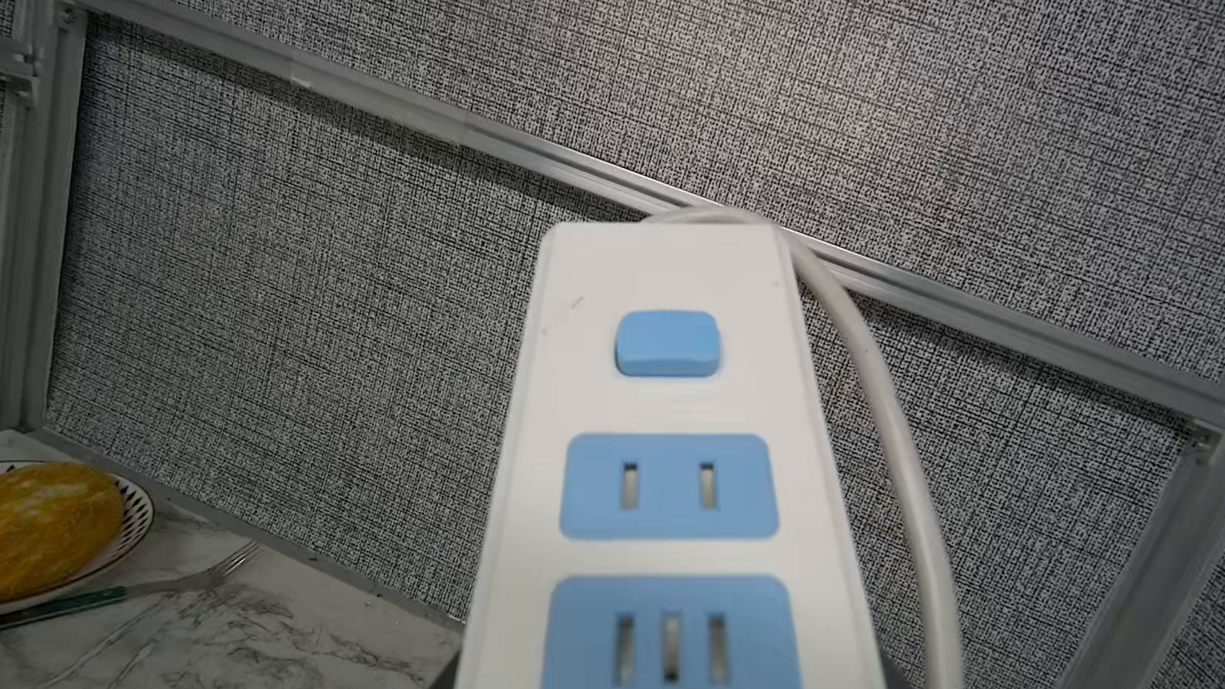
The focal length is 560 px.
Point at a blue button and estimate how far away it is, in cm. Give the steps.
Location: (667, 343)
Edges: (616, 343), (720, 343)
Apparent span = 720 - 616 = 104 px
Real span ≈ 1.9 cm
Distance from the camera = focal length * real span / apparent span = 560 * 1.9 / 104 = 10.2 cm
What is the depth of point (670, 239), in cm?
12.2
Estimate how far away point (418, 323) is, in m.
0.587
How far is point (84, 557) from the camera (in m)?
0.493
